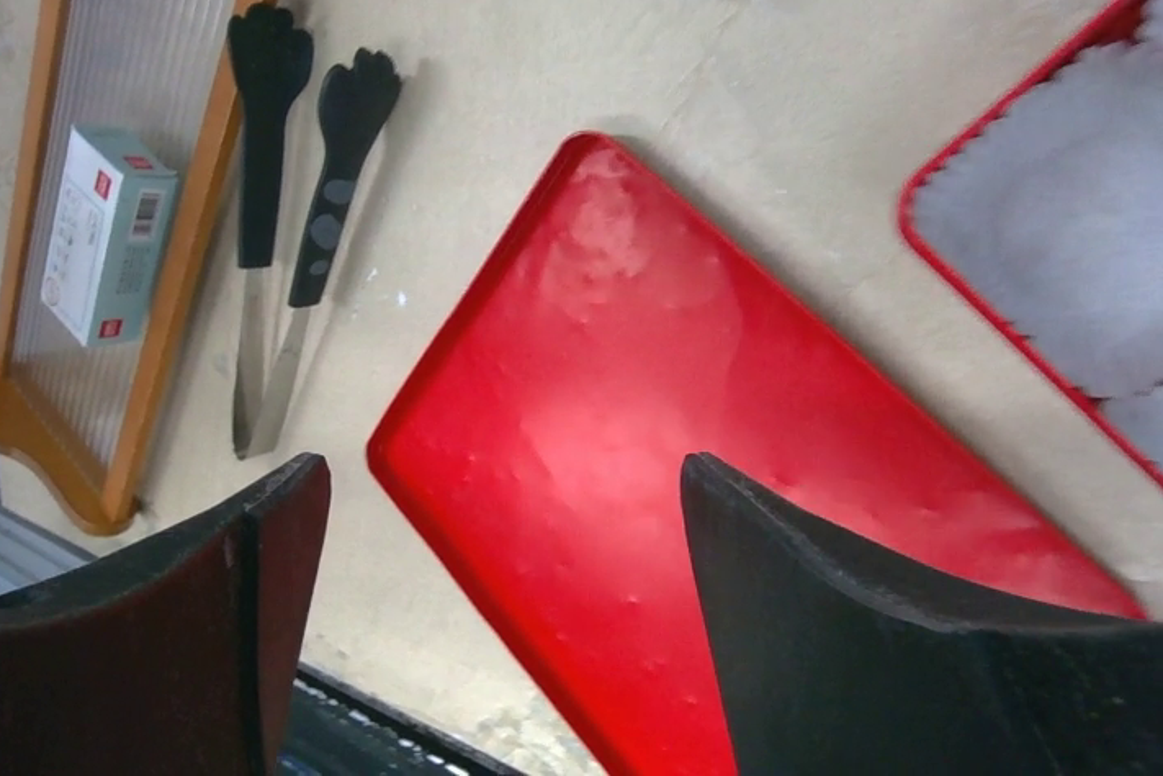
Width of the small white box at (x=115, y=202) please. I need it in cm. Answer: about 6 centimetres
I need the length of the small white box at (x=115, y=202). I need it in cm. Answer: about 12 centimetres
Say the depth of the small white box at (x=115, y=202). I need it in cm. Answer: about 37 centimetres
